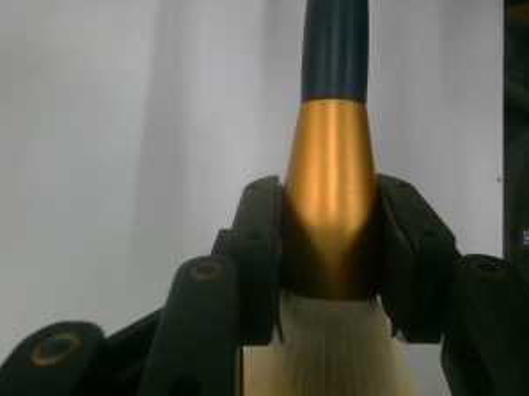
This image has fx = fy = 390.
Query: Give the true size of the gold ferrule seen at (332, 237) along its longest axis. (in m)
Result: 0.040 m.
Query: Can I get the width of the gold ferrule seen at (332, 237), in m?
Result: 0.019 m.
